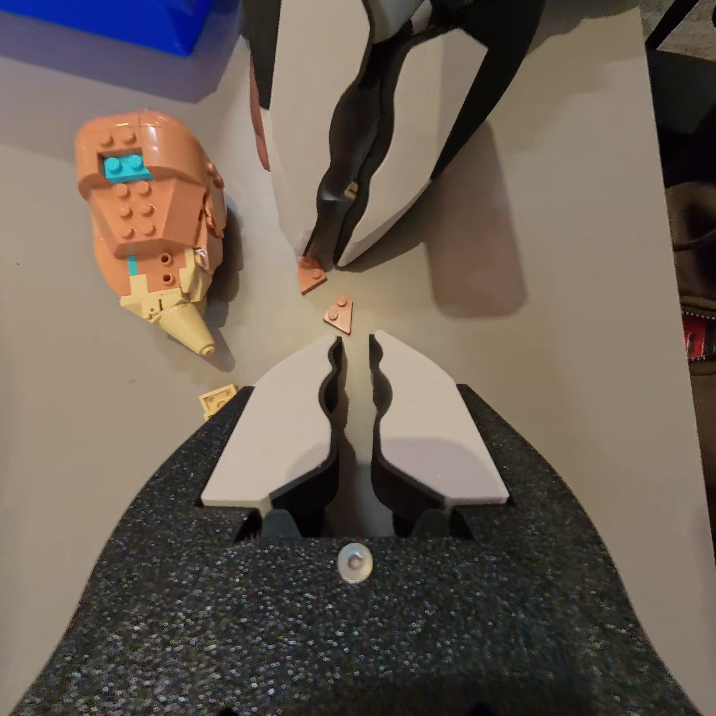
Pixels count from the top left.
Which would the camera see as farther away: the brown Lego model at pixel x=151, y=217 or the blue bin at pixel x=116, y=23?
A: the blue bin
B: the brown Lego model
A

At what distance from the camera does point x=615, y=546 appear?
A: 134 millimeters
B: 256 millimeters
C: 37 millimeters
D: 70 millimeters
A

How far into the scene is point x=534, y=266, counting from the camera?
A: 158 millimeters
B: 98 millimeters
A

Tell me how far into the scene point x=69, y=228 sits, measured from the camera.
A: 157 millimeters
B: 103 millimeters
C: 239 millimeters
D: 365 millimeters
A

